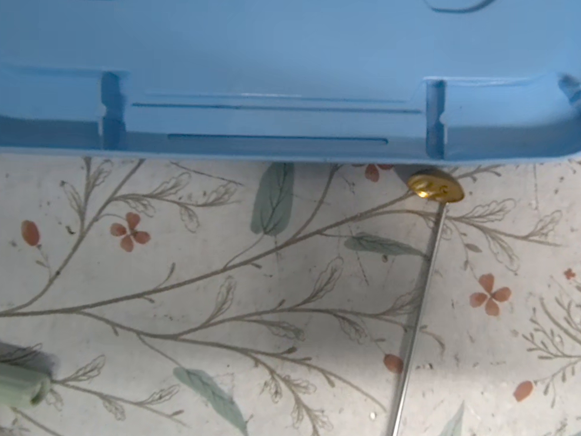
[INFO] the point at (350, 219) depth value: 13.9 centimetres
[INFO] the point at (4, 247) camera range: 15.9 centimetres
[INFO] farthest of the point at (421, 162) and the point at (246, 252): The point at (246, 252)
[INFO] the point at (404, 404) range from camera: 13.4 centimetres
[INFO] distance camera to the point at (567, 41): 12.4 centimetres
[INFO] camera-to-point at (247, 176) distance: 14.6 centimetres
